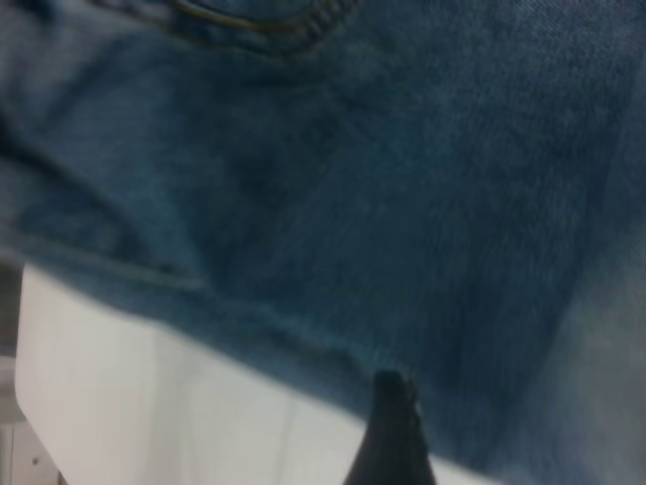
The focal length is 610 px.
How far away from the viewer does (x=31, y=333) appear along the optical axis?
2.183ft

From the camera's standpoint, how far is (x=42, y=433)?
63.1 centimetres

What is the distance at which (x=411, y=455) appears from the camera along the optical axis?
92mm
